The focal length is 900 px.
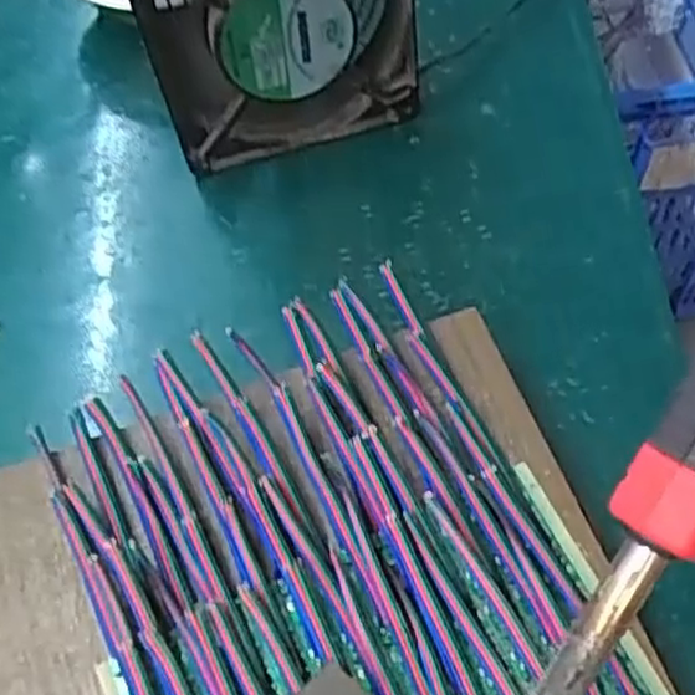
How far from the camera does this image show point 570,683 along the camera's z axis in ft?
0.775

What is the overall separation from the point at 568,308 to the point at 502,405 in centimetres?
8.7

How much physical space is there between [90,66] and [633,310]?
1.025 ft

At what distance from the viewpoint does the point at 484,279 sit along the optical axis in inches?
16.65

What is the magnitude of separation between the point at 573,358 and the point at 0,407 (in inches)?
9.72

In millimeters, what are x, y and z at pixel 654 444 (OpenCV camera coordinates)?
(84, 26, 235)

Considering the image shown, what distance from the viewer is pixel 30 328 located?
1.389 feet

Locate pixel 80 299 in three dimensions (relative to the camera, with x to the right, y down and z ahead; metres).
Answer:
(-0.119, -0.020, 0.433)

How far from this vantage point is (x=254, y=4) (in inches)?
16.10

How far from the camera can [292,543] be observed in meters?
0.309

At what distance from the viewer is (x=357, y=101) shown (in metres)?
0.465

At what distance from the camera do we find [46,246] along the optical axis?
45.3 cm

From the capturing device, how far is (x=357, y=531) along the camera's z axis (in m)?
0.314

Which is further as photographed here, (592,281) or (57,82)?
(57,82)

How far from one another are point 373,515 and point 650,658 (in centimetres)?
10.8

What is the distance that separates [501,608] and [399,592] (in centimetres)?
3.6

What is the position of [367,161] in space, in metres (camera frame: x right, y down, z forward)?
(0.012, -0.091, 0.467)

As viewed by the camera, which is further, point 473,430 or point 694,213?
point 694,213

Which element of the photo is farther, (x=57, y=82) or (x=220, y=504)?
(x=57, y=82)

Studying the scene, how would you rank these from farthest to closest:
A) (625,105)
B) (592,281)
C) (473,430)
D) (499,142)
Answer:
(625,105), (499,142), (592,281), (473,430)

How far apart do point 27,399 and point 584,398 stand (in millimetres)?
238

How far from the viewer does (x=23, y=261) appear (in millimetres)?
450

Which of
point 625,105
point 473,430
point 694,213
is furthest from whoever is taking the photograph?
point 694,213
